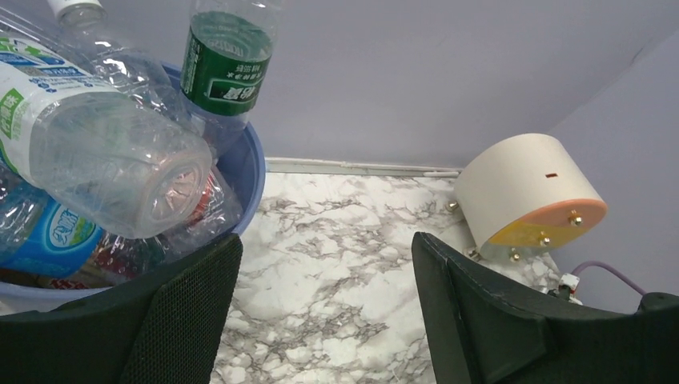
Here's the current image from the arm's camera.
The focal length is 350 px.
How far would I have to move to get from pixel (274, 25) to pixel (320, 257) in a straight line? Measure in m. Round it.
0.43 metres
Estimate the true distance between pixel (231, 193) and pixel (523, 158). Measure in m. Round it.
0.57 metres
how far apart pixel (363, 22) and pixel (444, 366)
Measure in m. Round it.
0.50 metres
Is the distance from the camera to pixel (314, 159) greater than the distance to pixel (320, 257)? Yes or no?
yes
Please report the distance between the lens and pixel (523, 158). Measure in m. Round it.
0.66 metres
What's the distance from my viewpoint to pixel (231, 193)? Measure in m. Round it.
0.30 metres
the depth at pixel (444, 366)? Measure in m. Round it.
0.11 metres
